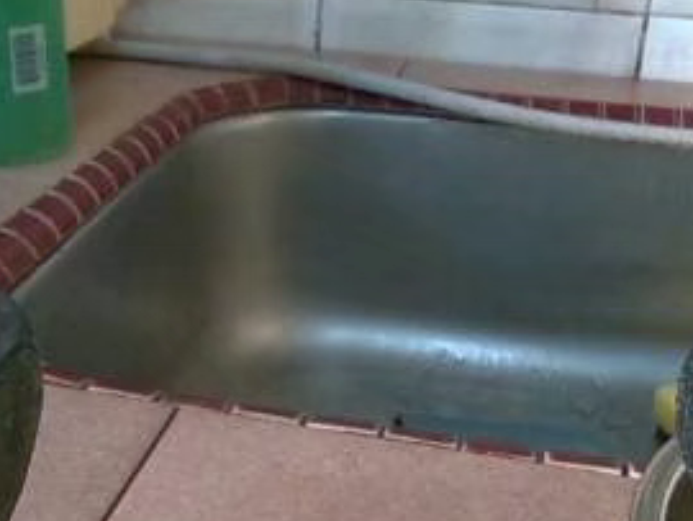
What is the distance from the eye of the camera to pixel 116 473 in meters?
0.242

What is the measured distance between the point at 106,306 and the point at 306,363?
0.588 feet

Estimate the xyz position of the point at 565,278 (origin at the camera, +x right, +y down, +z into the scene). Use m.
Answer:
(0.122, 0.010, 0.575)

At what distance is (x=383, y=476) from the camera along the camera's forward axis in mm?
245

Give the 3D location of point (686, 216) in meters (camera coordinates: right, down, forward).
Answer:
(0.180, -0.023, 0.551)

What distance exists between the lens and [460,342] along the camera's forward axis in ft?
1.929

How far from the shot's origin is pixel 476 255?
0.578 metres

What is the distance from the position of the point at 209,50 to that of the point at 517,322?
0.771ft

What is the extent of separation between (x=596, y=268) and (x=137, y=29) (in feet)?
1.066

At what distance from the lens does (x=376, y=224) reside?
1.897 feet

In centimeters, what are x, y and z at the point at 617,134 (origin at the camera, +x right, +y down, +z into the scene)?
(14.0, -6.5, 53.5)

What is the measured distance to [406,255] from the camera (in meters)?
0.582

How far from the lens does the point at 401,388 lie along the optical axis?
573mm

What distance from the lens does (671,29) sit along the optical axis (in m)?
0.609

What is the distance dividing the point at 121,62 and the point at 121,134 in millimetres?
125

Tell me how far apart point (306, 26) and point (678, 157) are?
24.1 centimetres

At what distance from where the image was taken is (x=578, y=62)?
62.3 cm
